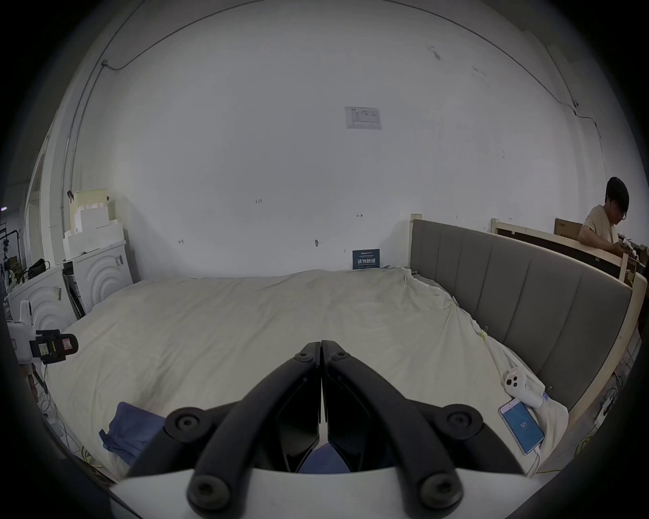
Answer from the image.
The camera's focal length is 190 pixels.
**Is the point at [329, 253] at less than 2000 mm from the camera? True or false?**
True

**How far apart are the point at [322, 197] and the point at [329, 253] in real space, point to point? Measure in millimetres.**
The Euclidean distance from the point at [322, 197] to the point at [329, 253] measures 341 mm.

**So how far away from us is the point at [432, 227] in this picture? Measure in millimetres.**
The point at [432, 227] has a depth from the camera of 838 mm.

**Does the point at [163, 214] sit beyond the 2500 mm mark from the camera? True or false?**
False

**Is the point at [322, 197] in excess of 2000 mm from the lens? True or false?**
False

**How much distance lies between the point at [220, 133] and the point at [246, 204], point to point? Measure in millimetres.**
As the crow flies, the point at [220, 133] to the point at [246, 204] is 540 mm.

